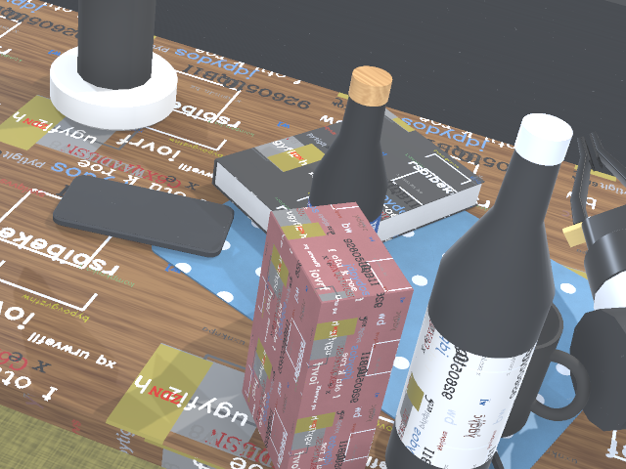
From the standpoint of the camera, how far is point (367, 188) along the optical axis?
809mm

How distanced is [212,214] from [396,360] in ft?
0.760

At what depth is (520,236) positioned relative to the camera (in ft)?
2.097

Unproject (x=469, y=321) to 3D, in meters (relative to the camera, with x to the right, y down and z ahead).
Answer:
(0.099, 0.055, 0.661)

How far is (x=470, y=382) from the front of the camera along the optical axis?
2.255 ft

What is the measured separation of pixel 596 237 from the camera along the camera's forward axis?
0.890 meters

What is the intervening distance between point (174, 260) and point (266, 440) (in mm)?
222

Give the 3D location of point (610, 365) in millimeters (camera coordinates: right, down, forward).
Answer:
(220, 97, 778)

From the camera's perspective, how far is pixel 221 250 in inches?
37.61

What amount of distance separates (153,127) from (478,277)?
54.8cm

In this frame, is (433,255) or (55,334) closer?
(55,334)

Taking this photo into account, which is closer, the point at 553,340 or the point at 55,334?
the point at 553,340

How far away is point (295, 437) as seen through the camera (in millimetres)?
725

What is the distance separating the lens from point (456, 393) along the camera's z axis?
2.284ft

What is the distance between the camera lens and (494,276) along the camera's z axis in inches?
25.46

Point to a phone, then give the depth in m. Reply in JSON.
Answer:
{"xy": [145, 216], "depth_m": 0.968}

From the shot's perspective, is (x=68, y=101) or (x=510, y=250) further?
(x=68, y=101)

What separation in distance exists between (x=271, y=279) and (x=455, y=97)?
2.287ft
